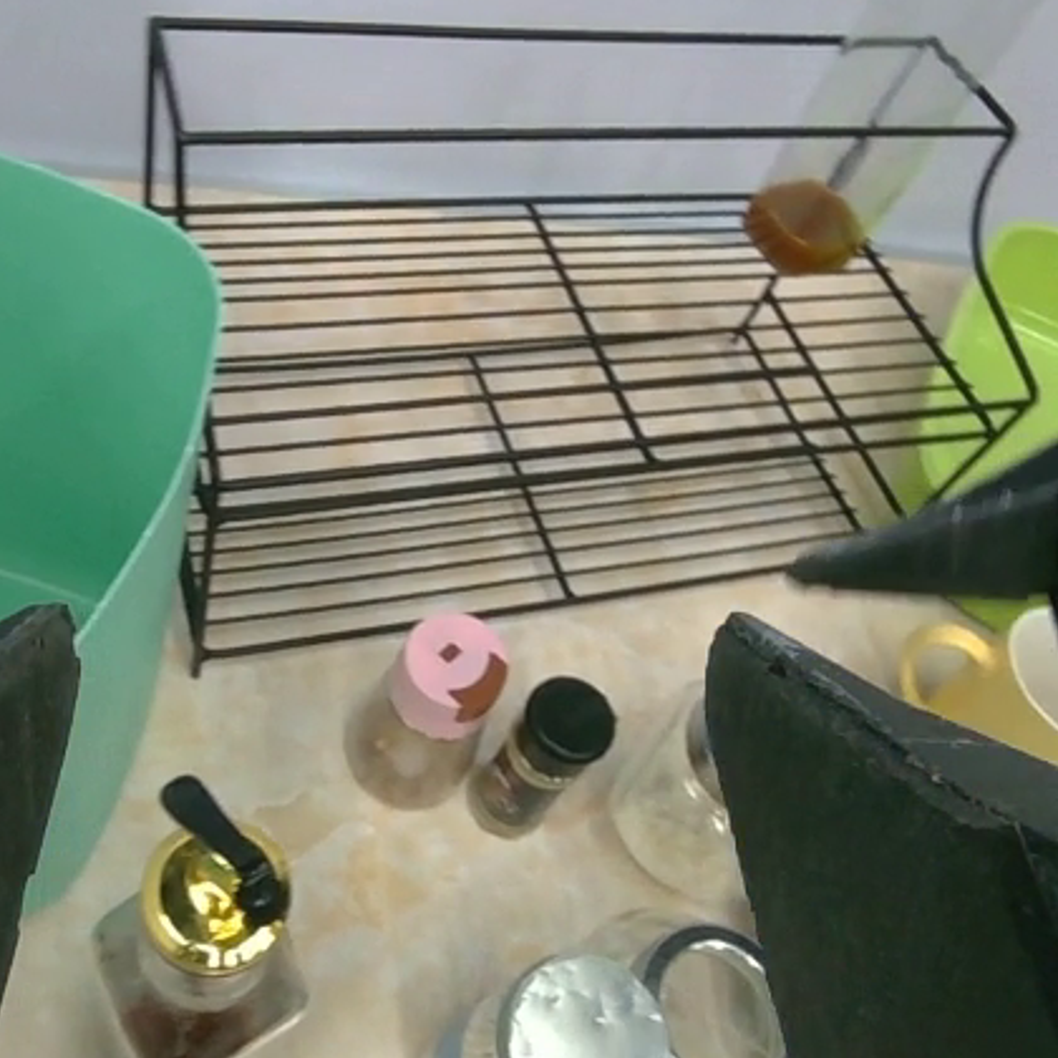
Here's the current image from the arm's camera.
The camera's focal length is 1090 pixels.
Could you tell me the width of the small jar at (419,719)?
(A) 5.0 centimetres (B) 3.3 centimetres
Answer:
A
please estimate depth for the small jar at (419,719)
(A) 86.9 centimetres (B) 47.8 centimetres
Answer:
B
